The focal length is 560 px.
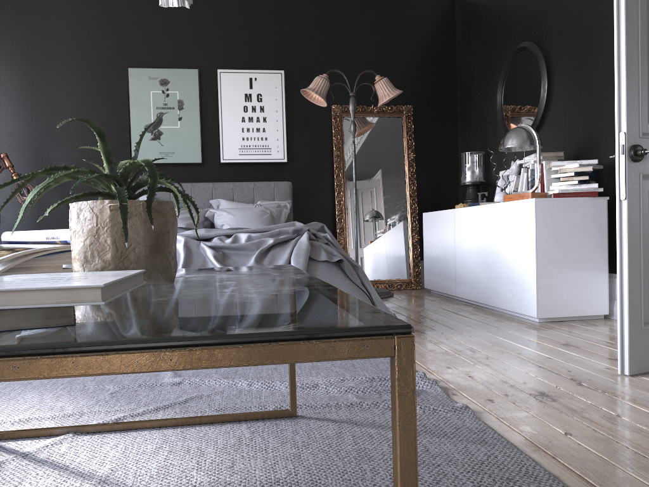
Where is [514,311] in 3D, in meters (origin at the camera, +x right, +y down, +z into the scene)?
(1.44, 0.43, 4.25)

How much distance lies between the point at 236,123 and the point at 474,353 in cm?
432

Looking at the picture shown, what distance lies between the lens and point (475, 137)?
6.40 meters

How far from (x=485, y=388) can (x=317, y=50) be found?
519 centimetres

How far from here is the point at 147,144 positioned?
6274mm

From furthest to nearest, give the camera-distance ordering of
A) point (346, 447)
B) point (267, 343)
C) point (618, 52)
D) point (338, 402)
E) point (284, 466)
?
point (618, 52), point (338, 402), point (346, 447), point (284, 466), point (267, 343)

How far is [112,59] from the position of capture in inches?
245

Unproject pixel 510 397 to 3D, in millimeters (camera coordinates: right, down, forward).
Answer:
(741, 570, 2239)

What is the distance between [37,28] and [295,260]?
4.50 metres

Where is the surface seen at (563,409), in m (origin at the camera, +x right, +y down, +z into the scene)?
(0.89, 0.57, 2.08)

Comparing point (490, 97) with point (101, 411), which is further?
point (490, 97)

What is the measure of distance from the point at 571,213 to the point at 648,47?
1592mm

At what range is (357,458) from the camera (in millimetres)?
1666

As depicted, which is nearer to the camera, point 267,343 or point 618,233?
point 267,343

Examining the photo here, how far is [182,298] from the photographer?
98cm

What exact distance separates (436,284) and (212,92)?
3316mm

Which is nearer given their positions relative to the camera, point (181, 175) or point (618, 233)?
point (618, 233)

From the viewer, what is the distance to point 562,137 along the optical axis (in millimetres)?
4694

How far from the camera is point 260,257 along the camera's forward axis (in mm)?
3815

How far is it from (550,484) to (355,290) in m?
2.41

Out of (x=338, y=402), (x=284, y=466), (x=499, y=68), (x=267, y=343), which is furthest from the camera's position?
(x=499, y=68)

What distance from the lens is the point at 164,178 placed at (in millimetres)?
1292

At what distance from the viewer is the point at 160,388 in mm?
2515
